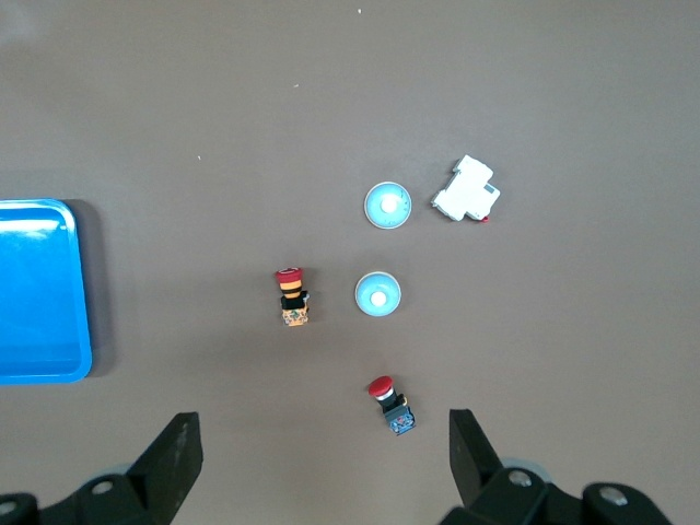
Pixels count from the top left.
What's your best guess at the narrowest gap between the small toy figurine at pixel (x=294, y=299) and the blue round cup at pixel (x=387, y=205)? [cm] 11.4 cm
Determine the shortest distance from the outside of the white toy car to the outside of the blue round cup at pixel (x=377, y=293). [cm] 10.7 cm
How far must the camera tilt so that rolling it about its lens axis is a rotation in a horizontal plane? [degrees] 7°
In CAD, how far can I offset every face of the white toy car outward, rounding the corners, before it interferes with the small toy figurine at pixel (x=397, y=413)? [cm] 23.8 cm
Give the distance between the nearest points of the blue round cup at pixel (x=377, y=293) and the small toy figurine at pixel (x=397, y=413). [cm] 9.4 cm
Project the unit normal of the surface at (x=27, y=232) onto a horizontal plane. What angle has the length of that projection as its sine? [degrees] 2°
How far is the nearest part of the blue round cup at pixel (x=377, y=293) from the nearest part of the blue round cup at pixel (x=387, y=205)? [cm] 6.0 cm
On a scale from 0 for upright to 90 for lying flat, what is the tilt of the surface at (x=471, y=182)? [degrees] 89°
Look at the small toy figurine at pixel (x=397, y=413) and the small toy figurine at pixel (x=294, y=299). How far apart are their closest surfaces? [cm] 13.0 cm
